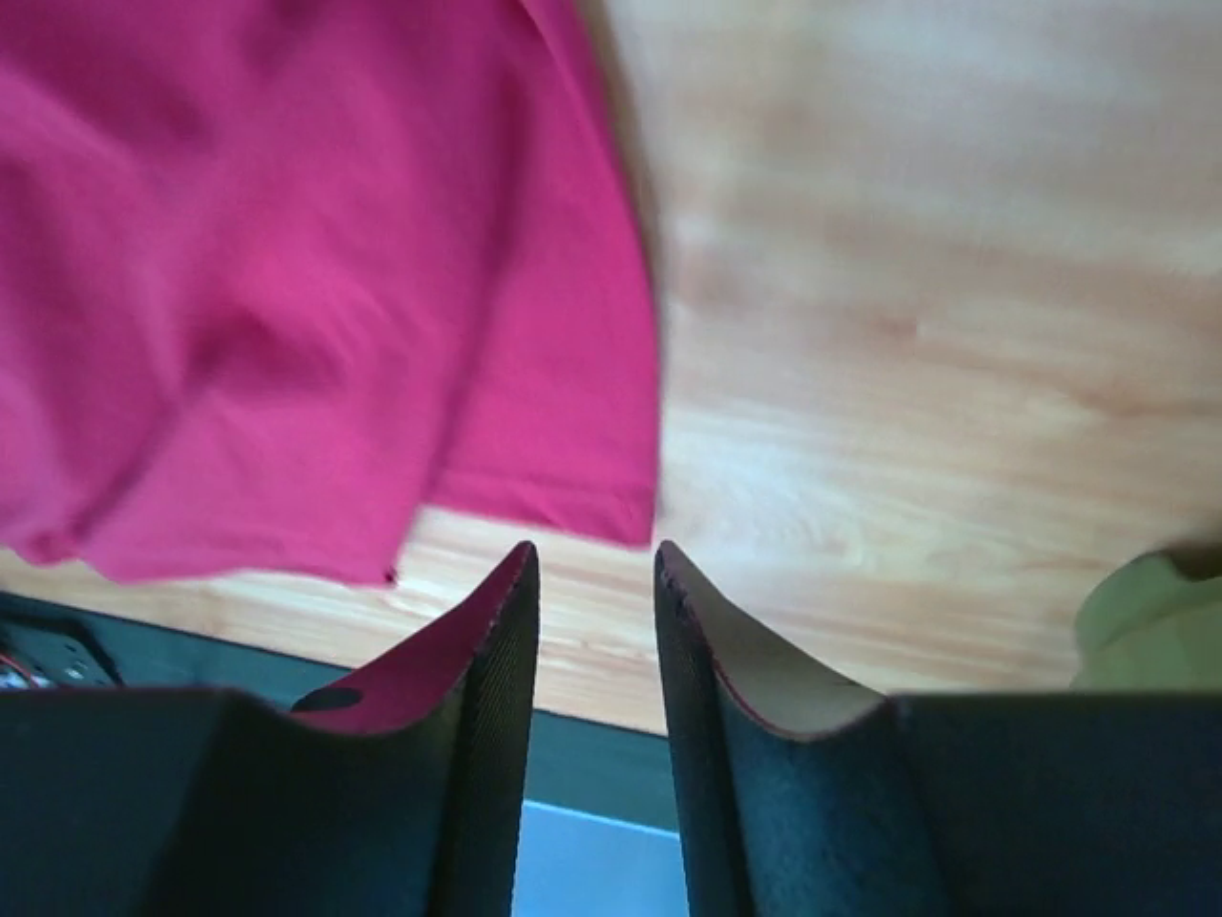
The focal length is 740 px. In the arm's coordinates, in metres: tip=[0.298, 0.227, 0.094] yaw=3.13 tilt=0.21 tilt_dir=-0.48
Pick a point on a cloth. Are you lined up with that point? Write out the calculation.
Cloth: at (325, 285)
Spot straight below the gripper: (649, 349)
Error right in the image ~ -0.088 m
Error up in the image ~ 0.013 m
Image right, in the arm's axes = (cos(yaw), sin(yaw)) = (cos(3.13), sin(3.13)) = (-1.000, 0.012)
Image up, in the arm's axes = (-sin(yaw), cos(yaw)) = (-0.012, -1.000)
Move = error right * image right + error up * image up = -0.088 * (-1.000, 0.012) + 0.013 * (-0.012, -1.000) = (0.088, -0.014) m
New position = tip + move = (0.298, 0.227) + (0.088, -0.014) = (0.386, 0.213) m
Distance to move = sqrt(0.088**2 + (-0.014)**2) = 0.089 m
Lined up (within 0.02 m)? 0.089 >= 0.02, so no
